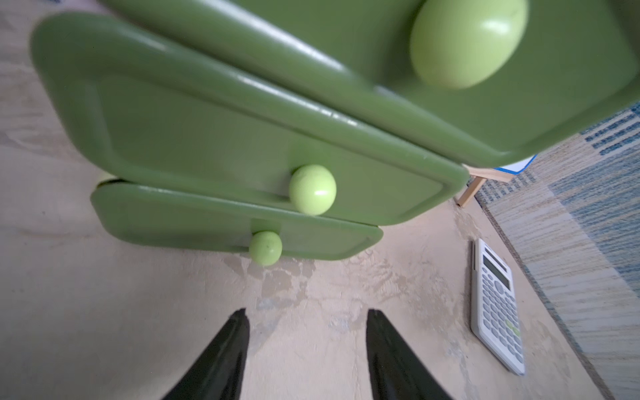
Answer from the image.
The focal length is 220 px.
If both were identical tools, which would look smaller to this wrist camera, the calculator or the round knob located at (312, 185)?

The calculator.

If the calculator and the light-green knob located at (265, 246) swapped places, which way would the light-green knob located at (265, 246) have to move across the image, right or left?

Right.

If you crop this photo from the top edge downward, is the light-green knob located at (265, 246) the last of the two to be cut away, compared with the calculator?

No.

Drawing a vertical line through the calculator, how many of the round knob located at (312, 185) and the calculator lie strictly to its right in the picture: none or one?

None.

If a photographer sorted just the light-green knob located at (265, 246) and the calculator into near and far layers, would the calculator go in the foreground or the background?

The background.

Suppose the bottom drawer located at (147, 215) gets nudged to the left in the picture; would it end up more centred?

No.

